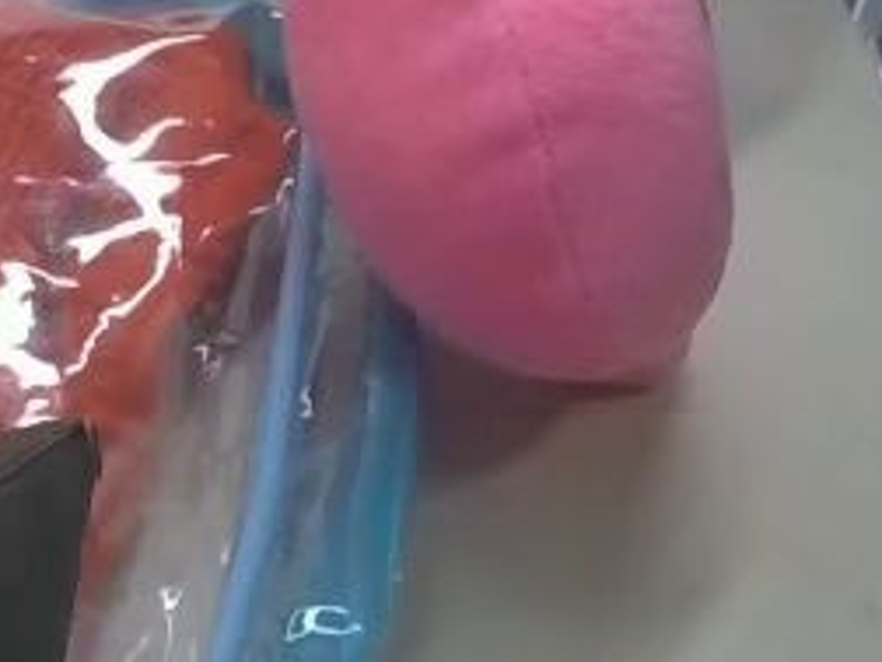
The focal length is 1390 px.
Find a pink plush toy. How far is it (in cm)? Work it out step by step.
Position in the image: (505, 75)
Opposite edges: (298, 101), (711, 54)
Span in the image = √((711 − 298)² + (101 − 54)²) = 416 px
Real span ≈ 5.6 cm
Depth = focal length × real span / span in the image = 1390 × 5.6 / 416 = 18.7 cm
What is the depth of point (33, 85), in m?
0.225
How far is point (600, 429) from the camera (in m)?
0.220
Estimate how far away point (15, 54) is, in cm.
23.1
